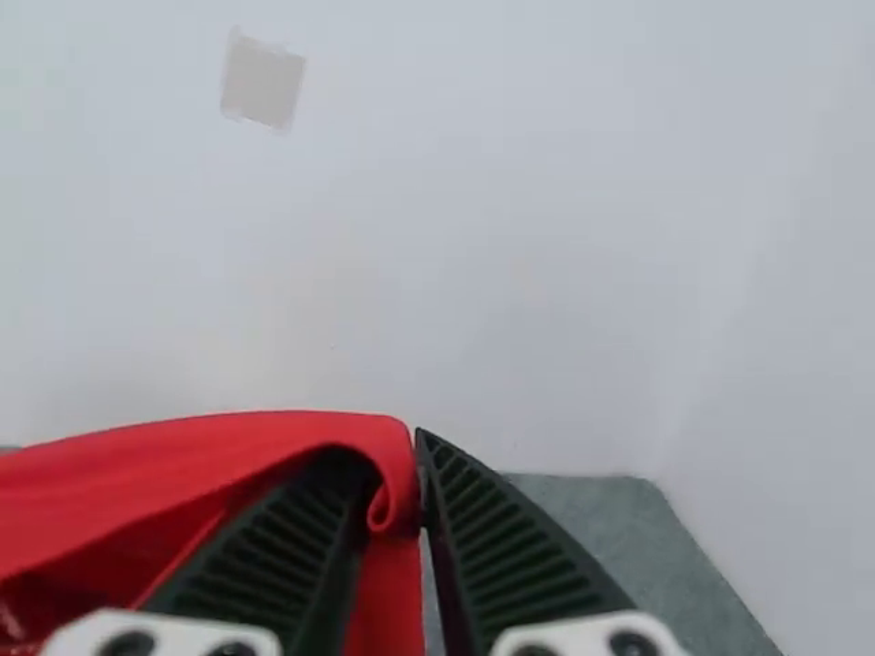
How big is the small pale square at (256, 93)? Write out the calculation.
Physical size ≈ 6.0 cm
Endpoints: (250, 120), (269, 45)
Size in pixels = sqrt((269 - 250)^2 + (120 - 45)^2) = 77 px
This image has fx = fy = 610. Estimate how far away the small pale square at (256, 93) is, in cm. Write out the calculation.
Depth = focal length * physical size / size in pixels = 610 * 6.0 / 77 = 47.5 cm
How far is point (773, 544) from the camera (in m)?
0.595
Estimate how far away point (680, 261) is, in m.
0.665
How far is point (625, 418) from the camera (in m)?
0.747
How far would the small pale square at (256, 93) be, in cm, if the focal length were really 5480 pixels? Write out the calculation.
Depth = focal length * physical size / size in pixels = 5480 * 6.0 / 77 = 427.0 cm
